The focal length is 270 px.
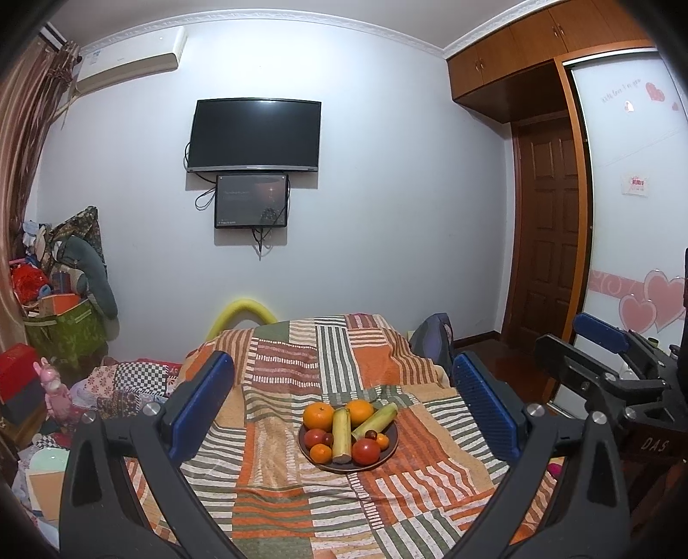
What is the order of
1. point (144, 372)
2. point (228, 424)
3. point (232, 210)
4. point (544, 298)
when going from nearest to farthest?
point (228, 424) < point (144, 372) < point (232, 210) < point (544, 298)

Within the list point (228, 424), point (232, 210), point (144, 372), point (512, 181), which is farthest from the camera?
point (512, 181)

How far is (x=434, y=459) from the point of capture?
0.372 metres

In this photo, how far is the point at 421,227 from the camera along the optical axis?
1708 millimetres

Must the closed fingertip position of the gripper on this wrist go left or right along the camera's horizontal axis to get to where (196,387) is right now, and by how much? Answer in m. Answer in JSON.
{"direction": "left", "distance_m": 0.054}

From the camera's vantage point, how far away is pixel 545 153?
4.875 ft

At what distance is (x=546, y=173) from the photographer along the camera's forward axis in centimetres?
152.1

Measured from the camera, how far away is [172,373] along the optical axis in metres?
0.752

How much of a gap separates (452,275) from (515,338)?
88.8 cm

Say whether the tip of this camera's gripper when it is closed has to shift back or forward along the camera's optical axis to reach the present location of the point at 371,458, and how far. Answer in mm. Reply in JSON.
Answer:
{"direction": "forward", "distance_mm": 233}

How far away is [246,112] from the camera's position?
1.157 m

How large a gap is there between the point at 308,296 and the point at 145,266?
1002 mm

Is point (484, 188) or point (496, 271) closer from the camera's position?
point (484, 188)

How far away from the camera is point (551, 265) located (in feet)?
5.179

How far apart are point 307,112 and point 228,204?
671 millimetres

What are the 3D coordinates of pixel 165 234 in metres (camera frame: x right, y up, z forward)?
(-0.996, 0.236, 1.208)

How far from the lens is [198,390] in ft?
0.260

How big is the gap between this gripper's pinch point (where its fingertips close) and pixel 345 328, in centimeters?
75.9

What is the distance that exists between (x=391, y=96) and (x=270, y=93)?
796 millimetres

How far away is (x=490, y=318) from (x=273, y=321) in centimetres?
187.3

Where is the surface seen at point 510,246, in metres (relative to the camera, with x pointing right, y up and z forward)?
(1.451, 0.275, 1.981)

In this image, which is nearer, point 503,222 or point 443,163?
point 443,163

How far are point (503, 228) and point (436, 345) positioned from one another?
1.250 metres

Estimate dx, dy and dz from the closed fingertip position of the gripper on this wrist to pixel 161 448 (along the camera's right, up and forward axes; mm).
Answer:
(-50, -12, -83)

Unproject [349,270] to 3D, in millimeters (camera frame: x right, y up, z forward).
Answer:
(29, 45, 1600)

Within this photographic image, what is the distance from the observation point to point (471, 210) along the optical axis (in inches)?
72.08

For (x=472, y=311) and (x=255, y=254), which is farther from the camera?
(x=472, y=311)
